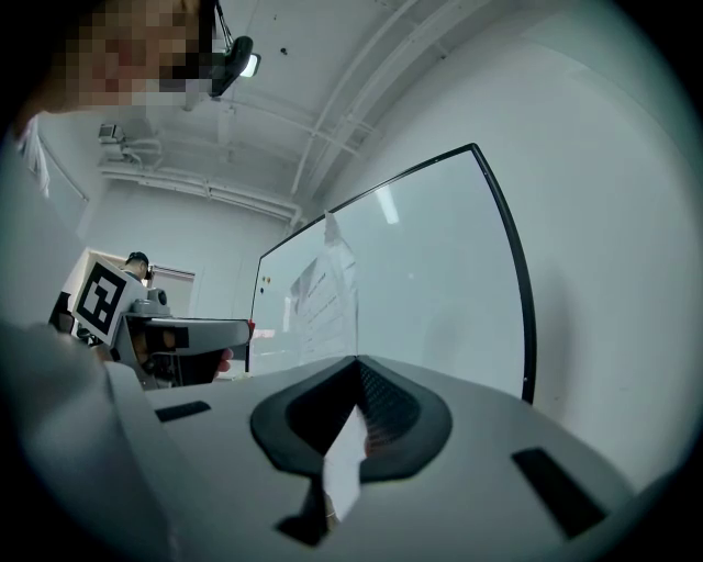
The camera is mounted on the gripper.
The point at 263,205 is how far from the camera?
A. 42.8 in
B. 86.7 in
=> B
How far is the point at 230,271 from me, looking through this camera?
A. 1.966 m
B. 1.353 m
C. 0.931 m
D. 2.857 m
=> A
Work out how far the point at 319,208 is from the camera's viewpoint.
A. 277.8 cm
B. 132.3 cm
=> A
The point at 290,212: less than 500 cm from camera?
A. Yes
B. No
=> A
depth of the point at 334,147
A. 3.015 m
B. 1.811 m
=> B
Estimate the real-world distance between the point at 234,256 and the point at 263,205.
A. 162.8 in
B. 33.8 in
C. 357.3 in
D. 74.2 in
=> B
